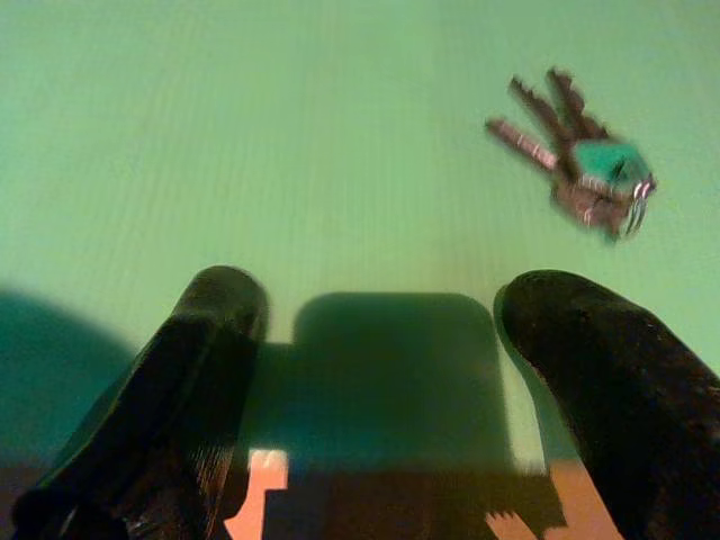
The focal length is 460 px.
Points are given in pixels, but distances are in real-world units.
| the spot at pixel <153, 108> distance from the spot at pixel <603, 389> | 135 millimeters. |
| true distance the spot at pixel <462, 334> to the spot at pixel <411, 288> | 16 millimeters. |
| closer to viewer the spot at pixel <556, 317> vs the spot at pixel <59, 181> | The spot at pixel <556, 317>. |
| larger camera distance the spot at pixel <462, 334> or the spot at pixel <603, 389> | The spot at pixel <462, 334>. |
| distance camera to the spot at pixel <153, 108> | 134 millimeters. |
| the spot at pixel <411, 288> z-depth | 111 millimeters. |
